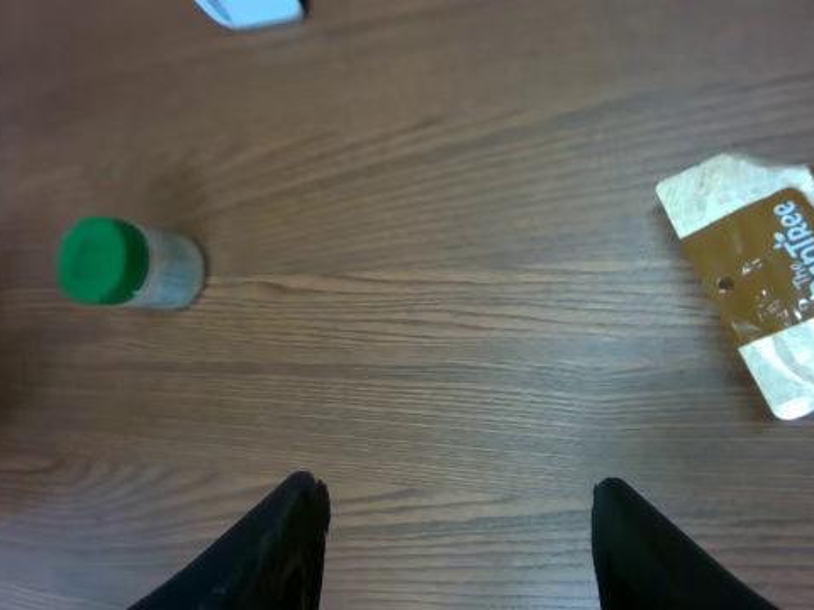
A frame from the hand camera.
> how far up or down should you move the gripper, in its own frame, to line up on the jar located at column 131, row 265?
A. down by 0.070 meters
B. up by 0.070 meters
A. down by 0.070 meters
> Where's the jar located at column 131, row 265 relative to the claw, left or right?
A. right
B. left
B. left
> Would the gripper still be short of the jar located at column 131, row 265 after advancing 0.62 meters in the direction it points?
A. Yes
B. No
B. No
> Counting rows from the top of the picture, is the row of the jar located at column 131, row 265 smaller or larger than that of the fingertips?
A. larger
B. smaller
B. smaller
